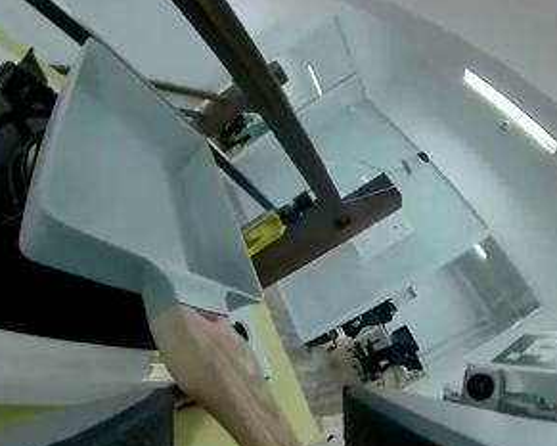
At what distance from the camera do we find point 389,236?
3.220 m

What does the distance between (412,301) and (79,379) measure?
22.399ft

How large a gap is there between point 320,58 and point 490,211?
2.670 m

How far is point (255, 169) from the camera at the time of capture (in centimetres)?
405.0

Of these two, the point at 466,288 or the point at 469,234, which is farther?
the point at 466,288

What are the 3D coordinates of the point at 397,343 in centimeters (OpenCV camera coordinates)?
(231.0, 226.2, 506.5)

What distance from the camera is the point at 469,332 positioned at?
5166 mm

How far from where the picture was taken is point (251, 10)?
284.9 centimetres

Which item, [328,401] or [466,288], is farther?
[466,288]

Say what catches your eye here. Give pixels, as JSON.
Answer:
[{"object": "handle", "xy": [261, 437]}]

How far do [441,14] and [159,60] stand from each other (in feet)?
5.963

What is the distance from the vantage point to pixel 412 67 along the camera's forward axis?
3433mm

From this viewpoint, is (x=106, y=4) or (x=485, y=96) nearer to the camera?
(x=106, y=4)

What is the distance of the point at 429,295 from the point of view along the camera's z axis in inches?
230.77

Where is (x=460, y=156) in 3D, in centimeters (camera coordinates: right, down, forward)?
(212.4, -81.5, 312.1)

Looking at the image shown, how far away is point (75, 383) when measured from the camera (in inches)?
4.17

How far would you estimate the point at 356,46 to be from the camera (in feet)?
10.934

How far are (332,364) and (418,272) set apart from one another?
182.6 cm
